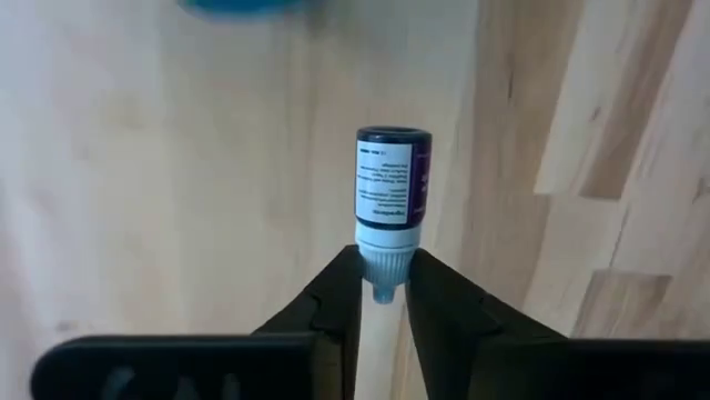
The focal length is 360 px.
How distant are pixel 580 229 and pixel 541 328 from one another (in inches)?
5.53

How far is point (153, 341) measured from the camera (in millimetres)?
35

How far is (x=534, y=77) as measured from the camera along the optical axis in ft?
0.51

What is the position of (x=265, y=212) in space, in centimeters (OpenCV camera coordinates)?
(-4.5, 0.5, 17.7)

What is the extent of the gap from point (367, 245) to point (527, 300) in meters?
0.14

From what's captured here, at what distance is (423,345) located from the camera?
0.09 meters

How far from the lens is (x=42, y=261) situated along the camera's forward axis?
186 millimetres

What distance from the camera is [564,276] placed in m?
0.19

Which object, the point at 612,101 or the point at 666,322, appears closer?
the point at 612,101

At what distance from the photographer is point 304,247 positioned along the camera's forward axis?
0.18m

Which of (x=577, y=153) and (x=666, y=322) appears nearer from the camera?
(x=577, y=153)

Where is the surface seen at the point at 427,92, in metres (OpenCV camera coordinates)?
(0.031, -0.048, 0.158)

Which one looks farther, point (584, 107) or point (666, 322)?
point (666, 322)

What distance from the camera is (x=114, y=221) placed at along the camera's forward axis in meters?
0.18

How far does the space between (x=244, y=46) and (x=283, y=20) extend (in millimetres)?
20

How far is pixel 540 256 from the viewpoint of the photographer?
0.18m

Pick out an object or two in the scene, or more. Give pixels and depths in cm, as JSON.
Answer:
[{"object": "dark food coloring bottle", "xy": [391, 190], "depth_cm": 8.3}]

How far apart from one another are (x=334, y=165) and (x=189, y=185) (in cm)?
7.1
